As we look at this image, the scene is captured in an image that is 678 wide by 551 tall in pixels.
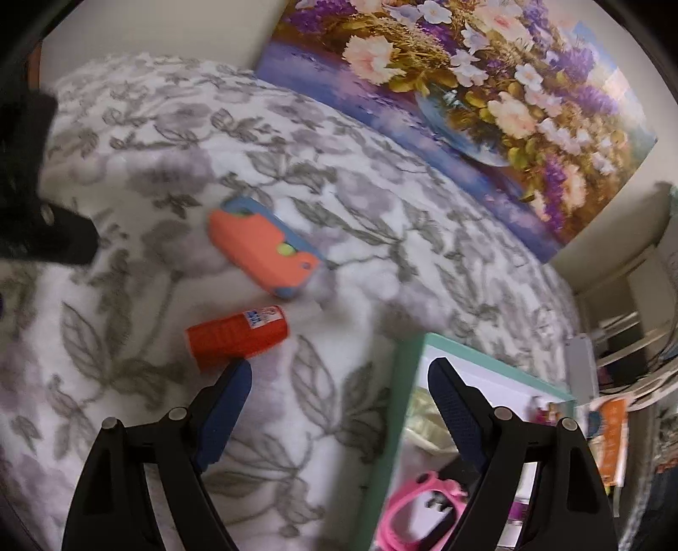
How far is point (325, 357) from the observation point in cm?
15.1

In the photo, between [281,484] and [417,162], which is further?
[417,162]

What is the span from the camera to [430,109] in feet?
0.885

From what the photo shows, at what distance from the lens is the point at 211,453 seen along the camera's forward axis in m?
0.065

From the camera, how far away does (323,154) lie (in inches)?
9.24

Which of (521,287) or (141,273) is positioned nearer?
(141,273)

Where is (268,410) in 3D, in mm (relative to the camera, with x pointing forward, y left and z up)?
(125, 37, -64)

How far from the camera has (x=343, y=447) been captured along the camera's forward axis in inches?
5.15

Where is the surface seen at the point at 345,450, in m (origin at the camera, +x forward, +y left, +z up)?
(0.130, -0.005, -0.092)

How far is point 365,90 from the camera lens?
0.896 ft

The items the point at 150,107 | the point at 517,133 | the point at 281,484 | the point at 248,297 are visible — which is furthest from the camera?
the point at 517,133

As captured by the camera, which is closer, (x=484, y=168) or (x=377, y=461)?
(x=377, y=461)

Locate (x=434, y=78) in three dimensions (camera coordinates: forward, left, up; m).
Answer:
(0.235, -0.125, 0.276)

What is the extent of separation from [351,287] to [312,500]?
0.457ft

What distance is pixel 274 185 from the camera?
0.627ft

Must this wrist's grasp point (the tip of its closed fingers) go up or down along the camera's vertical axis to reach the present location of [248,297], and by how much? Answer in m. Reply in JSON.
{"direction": "up", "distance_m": 0.033}

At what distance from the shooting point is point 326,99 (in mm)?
293

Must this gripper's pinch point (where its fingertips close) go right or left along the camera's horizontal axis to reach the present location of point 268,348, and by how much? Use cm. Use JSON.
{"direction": "left", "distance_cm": 3.7}

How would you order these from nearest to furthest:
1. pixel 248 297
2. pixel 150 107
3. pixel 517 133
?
pixel 248 297 → pixel 150 107 → pixel 517 133

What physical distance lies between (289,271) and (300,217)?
6.2 cm

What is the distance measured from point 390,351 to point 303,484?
10.3cm

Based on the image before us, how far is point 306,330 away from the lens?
6.07 inches

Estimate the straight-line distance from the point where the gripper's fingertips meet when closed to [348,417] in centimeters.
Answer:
4.0

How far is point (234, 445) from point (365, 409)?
80 millimetres

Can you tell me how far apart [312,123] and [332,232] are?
169mm

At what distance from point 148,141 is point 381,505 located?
1.058 feet

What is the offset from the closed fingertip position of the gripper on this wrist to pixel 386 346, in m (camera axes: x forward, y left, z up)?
(0.041, -0.032, -0.001)
